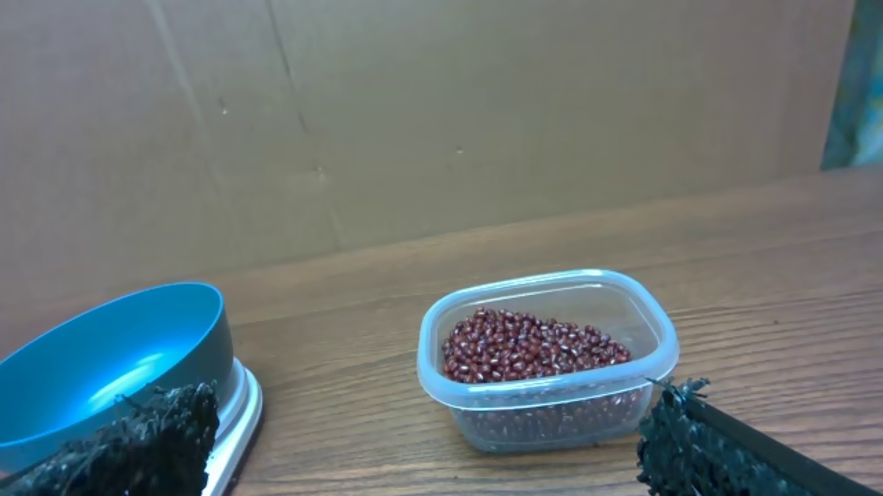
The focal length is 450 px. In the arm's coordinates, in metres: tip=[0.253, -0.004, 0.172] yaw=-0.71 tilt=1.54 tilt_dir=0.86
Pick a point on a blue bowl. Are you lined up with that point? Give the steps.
Blue bowl: pixel (148, 342)
Spot straight below the gripper: below the picture
Gap right in the picture ≈ -0.285 m
Gap up in the picture ≈ 0.242 m
Picture right, in the arm's axes = (cos(yaw), sin(yaw)) = (cos(-0.71), sin(-0.71)) = (0.758, -0.652)
Picture up, in the arm's axes = (-sin(yaw), cos(yaw)) = (0.652, 0.758)
Move = gap right · picture right + gap up · picture up = -0.285 · (0.758, -0.652) + 0.242 · (0.652, 0.758) = (-0.058, 0.369) m
Goal = tip + move = (0.253, -0.004) + (-0.058, 0.369) = (0.195, 0.365) m
Distance to move = √((-0.058)² + 0.369²) = 0.374 m
Lined up (within 0.02 m)? 0.374 ≥ 0.02, so no
